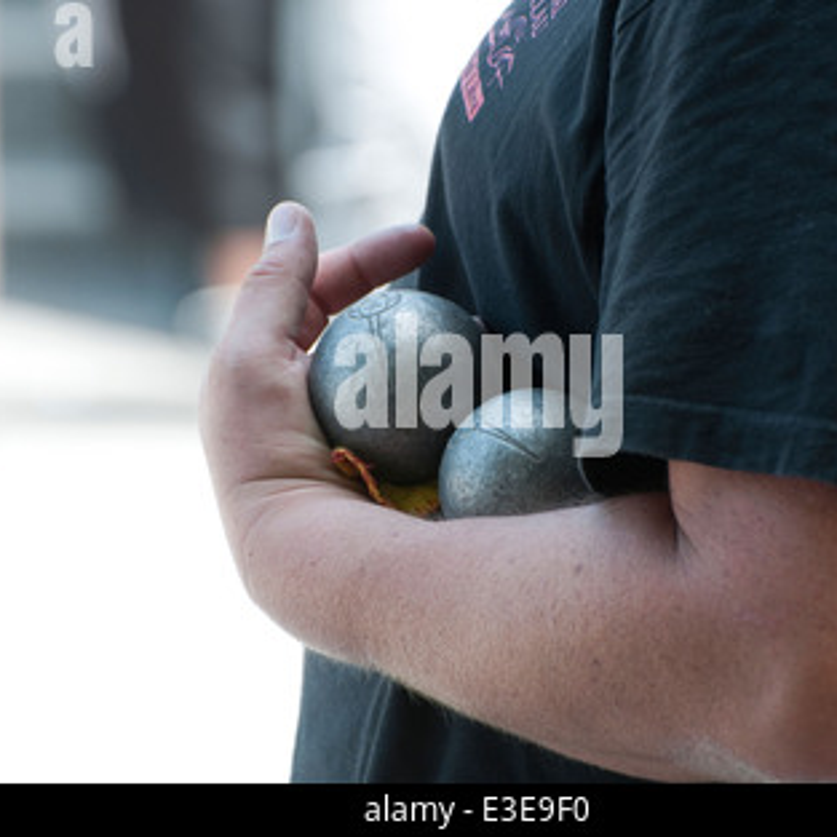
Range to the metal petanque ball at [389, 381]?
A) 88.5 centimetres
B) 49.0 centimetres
A) 88.5 centimetres
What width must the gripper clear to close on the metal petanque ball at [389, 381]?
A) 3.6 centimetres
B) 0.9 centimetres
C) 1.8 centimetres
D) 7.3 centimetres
D) 7.3 centimetres
